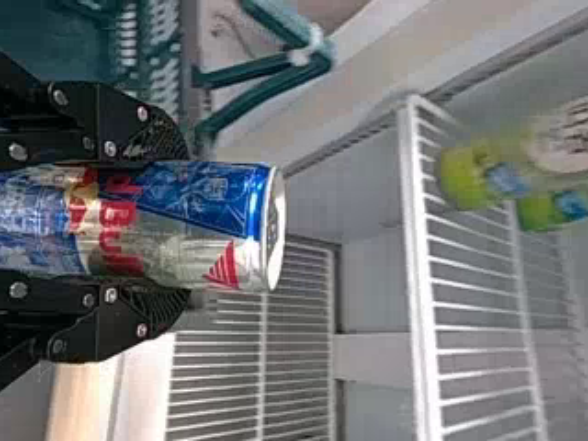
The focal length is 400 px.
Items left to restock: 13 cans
(1) Quick one: the spot at 197,203 nearer the lens than the spot at 539,394?
Solution: Yep.
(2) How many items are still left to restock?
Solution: 13 cans
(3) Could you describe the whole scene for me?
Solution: A black gripper on the left holds a blue and silver Red Bull can on its side in the view. Behind it are white wire racks in what looks like the inside of a fridge, with some blurry green and yellow-green containers on the right. Something dark teal with bars and a grid pattern is at the top left.
(4) Compute the depth of the spot at 100,153 in camera coordinates.
Solution: 13.2 cm.
(5) How far off is the can at pixel 197,221 from whoever took this picture?
Solution: 15.2 cm.
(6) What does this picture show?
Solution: It shows a black gripper holding a Red Bull can in front of white wire shelves.
(7) Give me the depth of the spot at 298,348.
Solution: 75.0 cm.
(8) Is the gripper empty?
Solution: No, it is holding a drink can.
